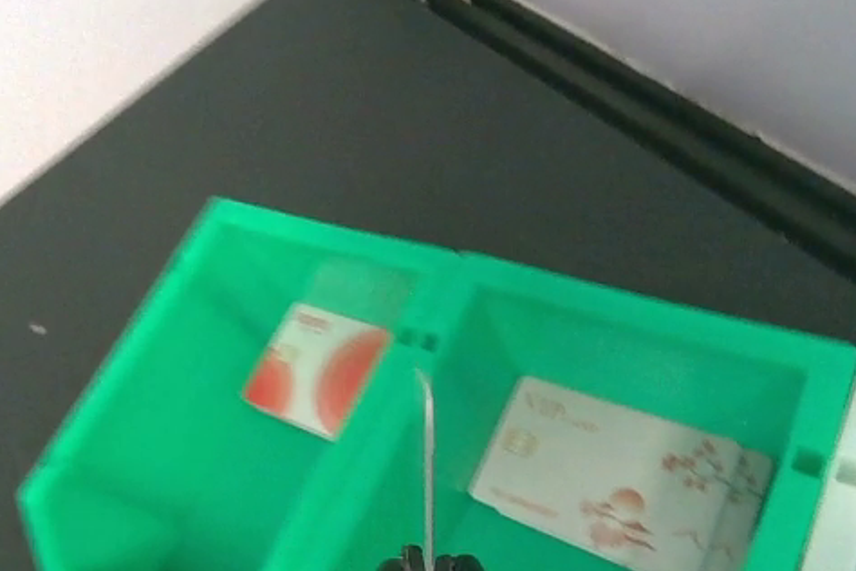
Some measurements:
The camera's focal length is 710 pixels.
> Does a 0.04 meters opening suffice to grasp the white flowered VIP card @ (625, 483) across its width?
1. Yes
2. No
2. No
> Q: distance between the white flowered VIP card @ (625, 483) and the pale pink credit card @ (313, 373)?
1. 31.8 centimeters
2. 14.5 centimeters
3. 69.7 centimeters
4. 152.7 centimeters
2. 14.5 centimeters
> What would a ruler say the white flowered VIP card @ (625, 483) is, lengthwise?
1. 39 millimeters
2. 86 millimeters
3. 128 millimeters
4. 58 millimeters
2. 86 millimeters
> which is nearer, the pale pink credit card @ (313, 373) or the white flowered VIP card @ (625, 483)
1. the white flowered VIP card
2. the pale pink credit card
1. the white flowered VIP card
